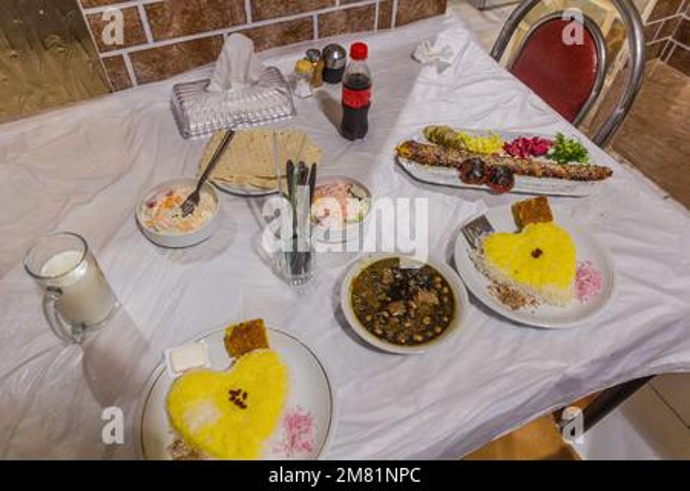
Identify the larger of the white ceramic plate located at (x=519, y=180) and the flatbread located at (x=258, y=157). white ceramic plate
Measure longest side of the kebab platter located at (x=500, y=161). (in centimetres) 33.0
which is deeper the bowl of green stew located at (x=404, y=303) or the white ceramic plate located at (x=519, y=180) white ceramic plate
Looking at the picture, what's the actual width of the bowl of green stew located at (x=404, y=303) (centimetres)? 15.8
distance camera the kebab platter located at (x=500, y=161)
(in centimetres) 92.0
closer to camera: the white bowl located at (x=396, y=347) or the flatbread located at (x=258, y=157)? white bowl
